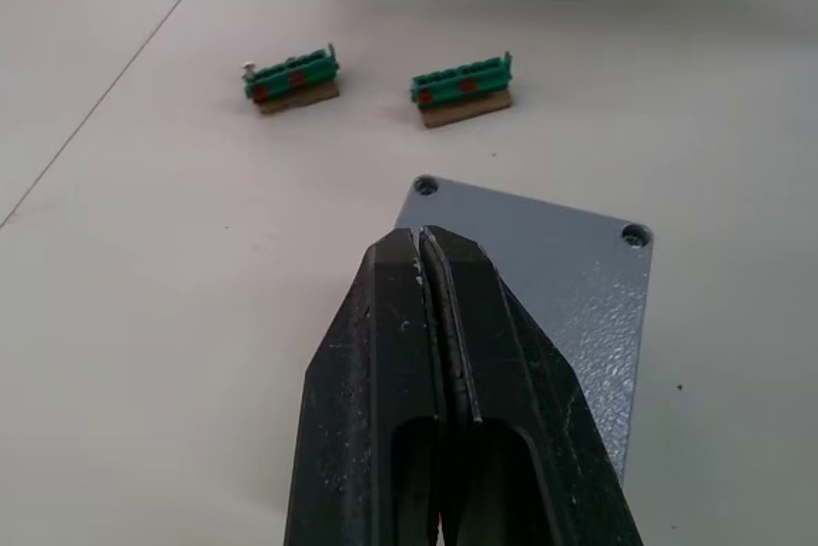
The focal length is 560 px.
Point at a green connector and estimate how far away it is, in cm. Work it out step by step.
Location: (486, 76)
Edge pixels: (410, 96), (510, 70)
Apparent size = sqrt((510 - 410)**2 + (96 - 70)**2) = 103 px
Physical size ~ 4.7 cm
Depth = focal length * physical size / apparent size = 560 * 4.7 / 103 = 25.6 cm
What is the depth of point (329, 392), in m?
0.06
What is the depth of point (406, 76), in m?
0.29
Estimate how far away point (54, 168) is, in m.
0.28
